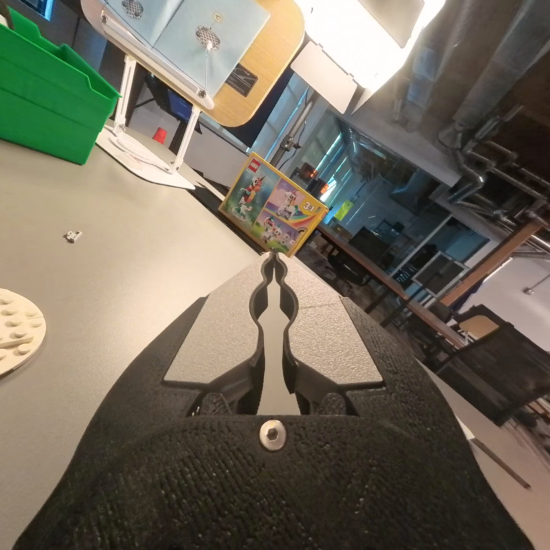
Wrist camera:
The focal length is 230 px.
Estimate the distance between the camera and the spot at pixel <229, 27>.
39.3cm.
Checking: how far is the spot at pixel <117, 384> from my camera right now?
6.5cm.
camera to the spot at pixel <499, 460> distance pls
35.2cm.
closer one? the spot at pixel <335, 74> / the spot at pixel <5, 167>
The spot at pixel <5, 167>.
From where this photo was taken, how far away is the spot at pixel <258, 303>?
10.1cm.
